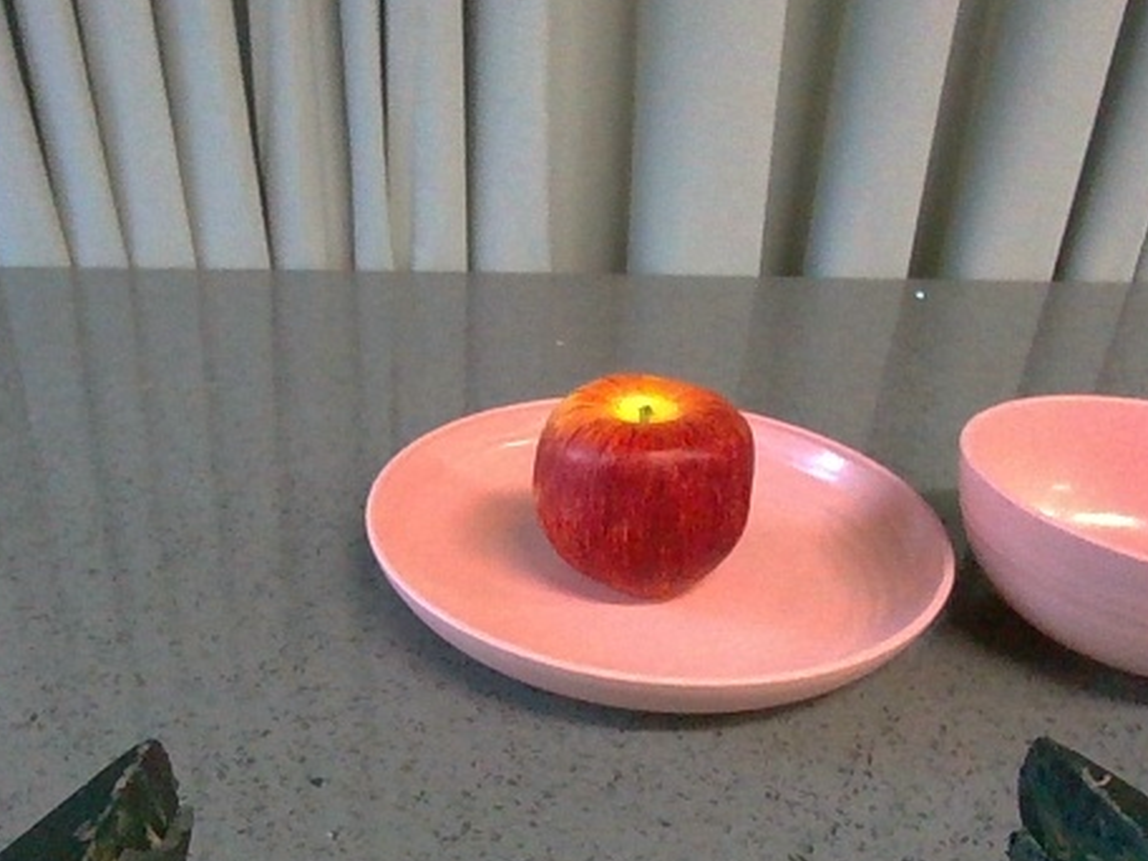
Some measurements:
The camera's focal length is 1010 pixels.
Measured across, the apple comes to 7cm.
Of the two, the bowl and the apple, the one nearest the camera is the apple.
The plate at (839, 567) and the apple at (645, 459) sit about 10cm from each other.
